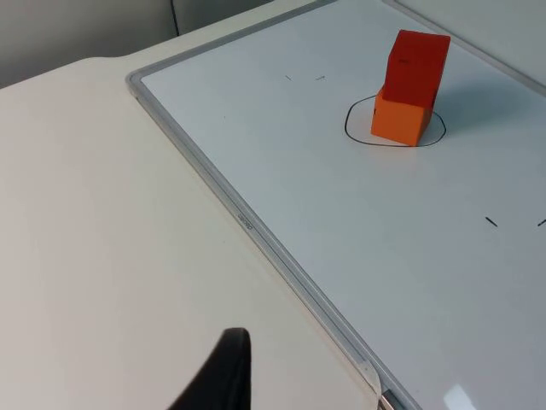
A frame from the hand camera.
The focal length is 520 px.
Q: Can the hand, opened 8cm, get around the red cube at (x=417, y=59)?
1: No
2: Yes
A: 2
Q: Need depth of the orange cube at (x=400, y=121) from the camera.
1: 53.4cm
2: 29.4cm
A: 1
